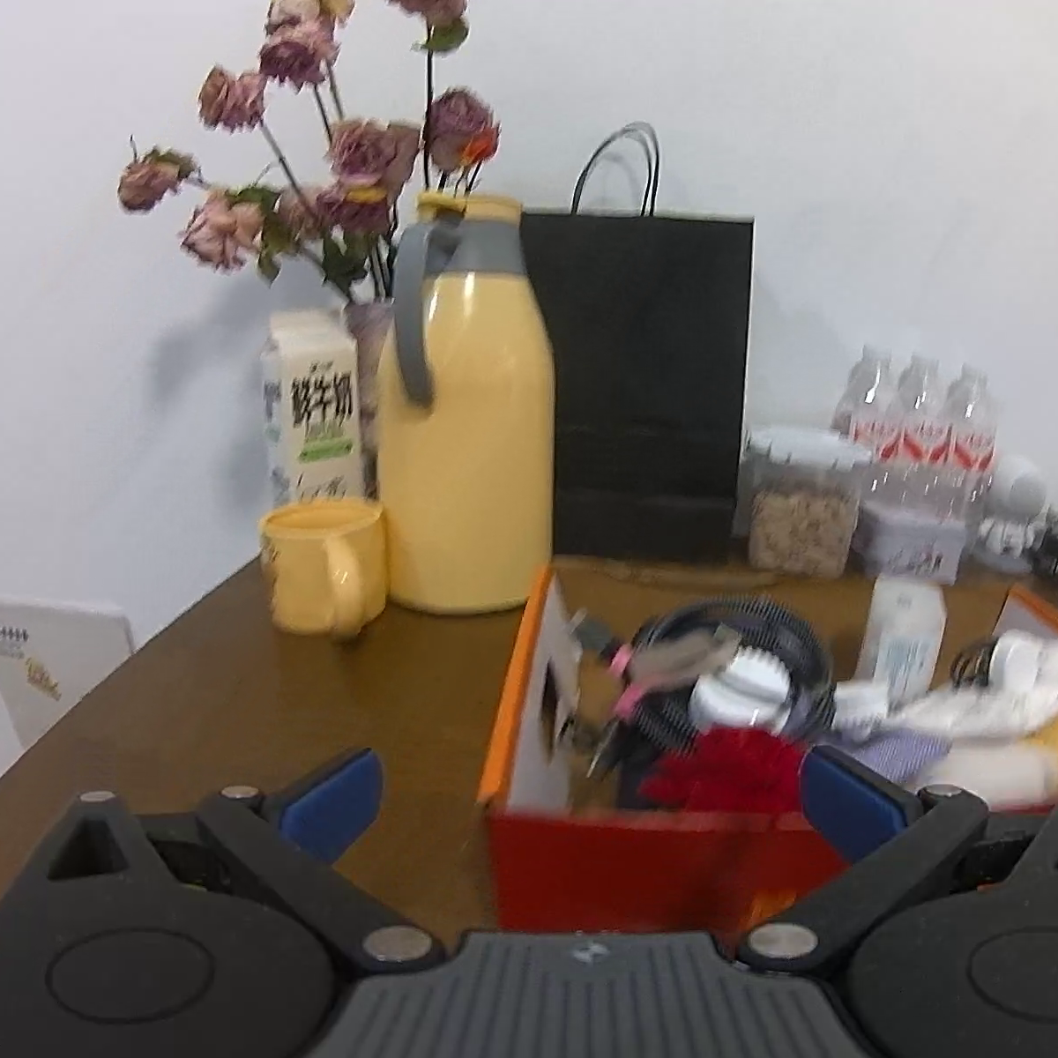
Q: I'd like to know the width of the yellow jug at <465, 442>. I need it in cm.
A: About 13.1 cm across.
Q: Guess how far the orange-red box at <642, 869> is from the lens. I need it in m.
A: Roughly 0.191 m from the viewpoint.
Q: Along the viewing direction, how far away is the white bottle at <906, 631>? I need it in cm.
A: Around 30.8 cm.
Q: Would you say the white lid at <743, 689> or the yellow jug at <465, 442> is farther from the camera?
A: The yellow jug.
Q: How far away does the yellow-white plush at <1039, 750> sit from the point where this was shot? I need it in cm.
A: Approximately 23.0 cm.
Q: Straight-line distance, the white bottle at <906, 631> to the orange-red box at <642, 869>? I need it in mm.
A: approx 197 mm
